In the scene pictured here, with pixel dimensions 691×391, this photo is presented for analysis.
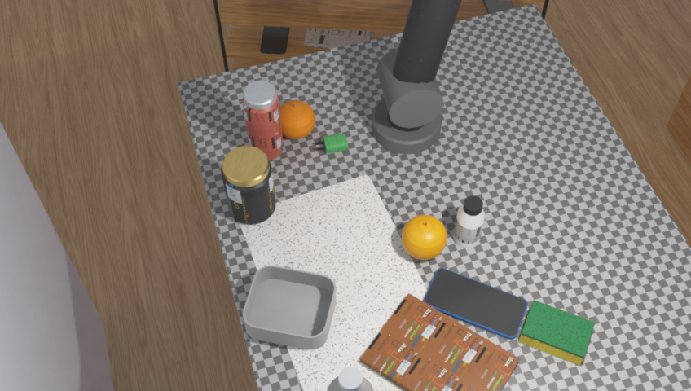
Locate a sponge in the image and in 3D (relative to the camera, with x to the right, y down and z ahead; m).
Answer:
[556,332], at (0.317, 0.206, 1.271)

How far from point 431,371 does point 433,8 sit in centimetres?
54.2

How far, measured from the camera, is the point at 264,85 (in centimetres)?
140.1

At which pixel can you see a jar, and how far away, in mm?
(248,185), 1332 mm

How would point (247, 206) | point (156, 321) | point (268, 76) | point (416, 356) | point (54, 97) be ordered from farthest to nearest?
point (54, 97) > point (156, 321) > point (268, 76) > point (247, 206) > point (416, 356)

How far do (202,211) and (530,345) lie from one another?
1.359 meters

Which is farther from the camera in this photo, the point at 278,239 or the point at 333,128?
the point at 333,128

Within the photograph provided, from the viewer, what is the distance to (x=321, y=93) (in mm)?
1596

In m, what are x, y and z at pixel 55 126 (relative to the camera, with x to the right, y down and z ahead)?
(-0.898, -0.213, 2.630)

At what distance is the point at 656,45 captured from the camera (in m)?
2.828

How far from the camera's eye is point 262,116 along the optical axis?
139.7cm

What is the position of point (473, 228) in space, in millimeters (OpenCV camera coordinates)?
(204, 52, 1346)

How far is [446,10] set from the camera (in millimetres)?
1277

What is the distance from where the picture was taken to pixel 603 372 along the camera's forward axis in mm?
1267

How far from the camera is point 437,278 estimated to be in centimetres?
135.1

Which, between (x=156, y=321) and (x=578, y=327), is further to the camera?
(x=156, y=321)

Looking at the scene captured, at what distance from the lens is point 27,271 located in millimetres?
1482

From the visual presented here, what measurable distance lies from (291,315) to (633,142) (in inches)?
64.12

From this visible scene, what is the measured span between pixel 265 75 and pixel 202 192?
0.925 metres
